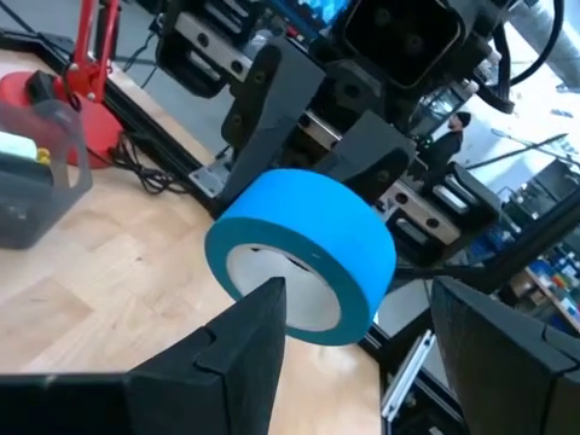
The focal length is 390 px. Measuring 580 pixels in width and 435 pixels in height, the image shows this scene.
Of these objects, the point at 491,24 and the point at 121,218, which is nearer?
the point at 491,24

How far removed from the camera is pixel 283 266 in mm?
128

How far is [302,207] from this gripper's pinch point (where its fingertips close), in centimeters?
2.8

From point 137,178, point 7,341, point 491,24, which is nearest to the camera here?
point 491,24

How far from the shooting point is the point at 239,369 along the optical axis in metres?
0.067

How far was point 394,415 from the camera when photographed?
557mm

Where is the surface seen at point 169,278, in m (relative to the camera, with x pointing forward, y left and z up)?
(0.455, 0.135, -0.069)

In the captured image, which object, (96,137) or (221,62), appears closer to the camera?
(221,62)

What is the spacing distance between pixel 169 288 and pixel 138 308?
5.2 cm

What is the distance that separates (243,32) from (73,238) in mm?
306

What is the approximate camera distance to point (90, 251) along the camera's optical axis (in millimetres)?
405

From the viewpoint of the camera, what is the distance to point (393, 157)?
16.6 centimetres

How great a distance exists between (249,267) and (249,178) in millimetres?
30

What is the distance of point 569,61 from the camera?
342.0cm

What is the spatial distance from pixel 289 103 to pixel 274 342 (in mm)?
101

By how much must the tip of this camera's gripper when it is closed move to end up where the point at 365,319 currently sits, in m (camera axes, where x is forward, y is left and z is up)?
(0.008, -0.004, -0.011)

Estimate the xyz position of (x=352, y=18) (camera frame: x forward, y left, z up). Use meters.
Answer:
(0.178, -0.029, 0.091)

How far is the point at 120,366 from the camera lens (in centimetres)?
33.7

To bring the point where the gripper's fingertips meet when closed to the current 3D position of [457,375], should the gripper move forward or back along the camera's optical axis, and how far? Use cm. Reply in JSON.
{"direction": "back", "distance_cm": 2.1}

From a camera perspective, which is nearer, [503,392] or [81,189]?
[503,392]

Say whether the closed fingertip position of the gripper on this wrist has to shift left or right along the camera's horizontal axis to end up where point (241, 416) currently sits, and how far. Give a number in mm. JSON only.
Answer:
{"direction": "left", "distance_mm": 27}

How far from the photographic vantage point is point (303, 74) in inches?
6.37

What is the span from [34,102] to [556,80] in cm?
441.1

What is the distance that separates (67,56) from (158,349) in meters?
0.489

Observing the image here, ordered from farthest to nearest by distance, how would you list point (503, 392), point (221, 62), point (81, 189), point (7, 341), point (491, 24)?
1. point (81, 189)
2. point (7, 341)
3. point (221, 62)
4. point (491, 24)
5. point (503, 392)

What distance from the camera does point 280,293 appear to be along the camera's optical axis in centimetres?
9.6

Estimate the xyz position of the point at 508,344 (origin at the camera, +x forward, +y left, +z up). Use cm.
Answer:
(6.6, -3.9, -2.3)
